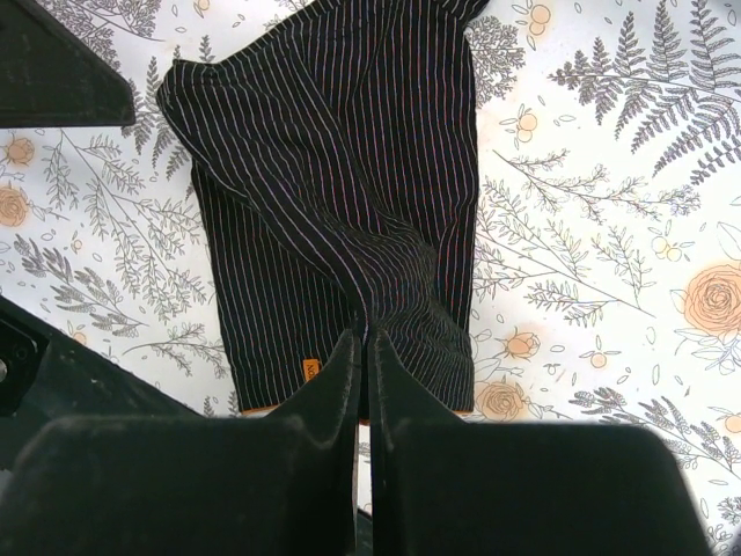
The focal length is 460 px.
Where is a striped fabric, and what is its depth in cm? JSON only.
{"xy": [328, 136], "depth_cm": 25.6}
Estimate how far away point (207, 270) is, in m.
0.300
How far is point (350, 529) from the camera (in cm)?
6.7
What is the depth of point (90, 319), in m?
0.316
